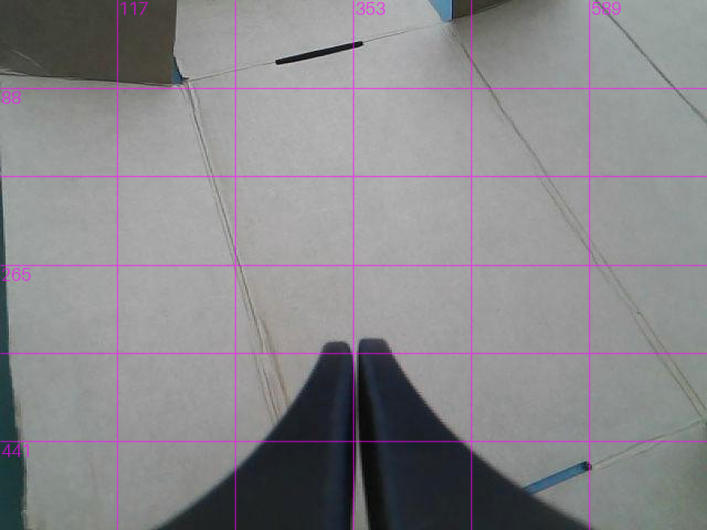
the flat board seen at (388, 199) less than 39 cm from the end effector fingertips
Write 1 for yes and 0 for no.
1
